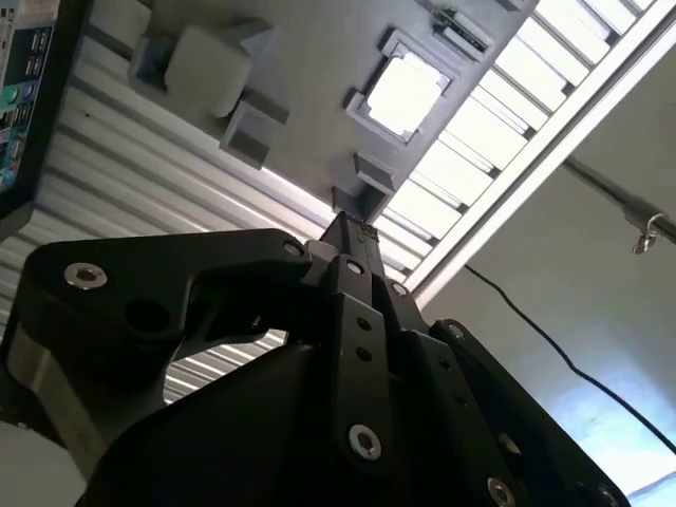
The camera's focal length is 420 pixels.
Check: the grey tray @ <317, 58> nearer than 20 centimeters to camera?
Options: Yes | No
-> No
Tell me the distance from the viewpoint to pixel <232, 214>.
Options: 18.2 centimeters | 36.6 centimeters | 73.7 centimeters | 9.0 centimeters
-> 36.6 centimeters
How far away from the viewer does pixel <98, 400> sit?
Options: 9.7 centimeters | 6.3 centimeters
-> 6.3 centimeters
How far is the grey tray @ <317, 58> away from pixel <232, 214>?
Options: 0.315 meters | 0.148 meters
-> 0.148 meters
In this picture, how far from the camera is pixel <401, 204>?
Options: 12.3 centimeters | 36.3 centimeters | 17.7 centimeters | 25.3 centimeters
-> 36.3 centimeters
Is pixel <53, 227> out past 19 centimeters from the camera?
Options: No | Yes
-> Yes
